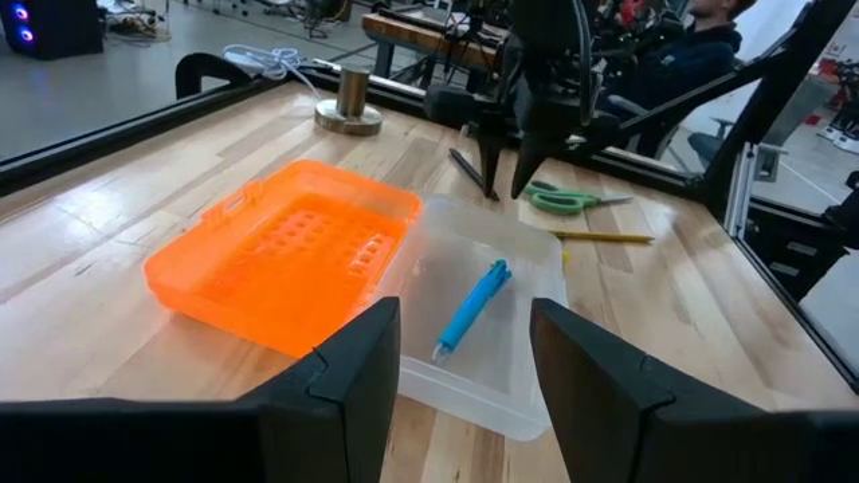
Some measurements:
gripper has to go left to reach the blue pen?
no
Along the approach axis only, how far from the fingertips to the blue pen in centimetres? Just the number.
20.3
